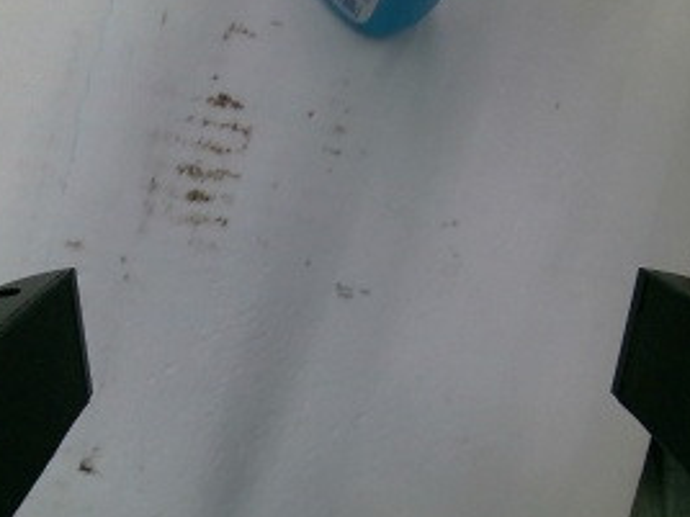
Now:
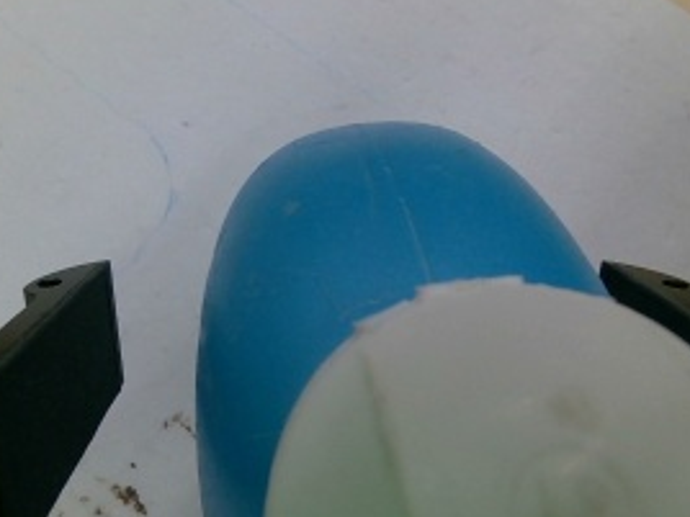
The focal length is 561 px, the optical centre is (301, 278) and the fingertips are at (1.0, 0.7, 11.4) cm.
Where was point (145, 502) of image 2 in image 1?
[238, 99]
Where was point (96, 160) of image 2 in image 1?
out of view
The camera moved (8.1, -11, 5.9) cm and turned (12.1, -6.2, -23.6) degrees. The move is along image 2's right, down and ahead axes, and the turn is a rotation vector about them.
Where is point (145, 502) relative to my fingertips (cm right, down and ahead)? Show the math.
Same point in image 1: (238, 99)
Lens distortion: small
With the camera's turn undone = (238, 99) rotated by (-12.1, 6.2, 23.6) degrees = (349, 222)
Parallax in y = 222 - 502 = -280 px
Pixels from centre = 222 - 278 = -56 px
Depth = (focal length * move down - pixels from centre * move ahead) / parallax = (561 * (-11) - (-56) * 5.9) / (-280) = (-6171 - (-330.4)) / (-280) = -5840.6 / (-280) = 20.9 cm
Right of the camera = (x - centre x) * depth / focal length = (145 - 301) * 20.9 / 561 = -5.8 cm
Down from the camera = (y - centre y) * depth / focal length = (502 - 278) * 20.9 / 561 = 8.3 cm
Offset = (right, down, depth) - fingertips = (-5.8, 8.3, 20.9) - (1.0, 0.7, 11.4) = (-6.8, 7.6, 9.5) cm
Would closing now pinch that exact spot? no
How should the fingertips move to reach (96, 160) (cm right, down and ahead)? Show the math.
Same point in image 1: out of view, so can't triangulate
Estimated depth ≈ 24.1 cm
Right of the camera = (x - centre x) * depth / focal length = (96 - 301) * 24.1 / 561 = -8.8 cm
Down from the camera = (y - centre y) * depth / focal length = (160 - 278) * 24.1 / 561 = -5.1 cm
Offset = (right, down, depth) - fingertips = (-8.8, -5.1, 24.1) - (1.0, 0.7, 11.4) = (-9.8, -5.8, 12.7) cm
Would closing now pinch that exact spot? no
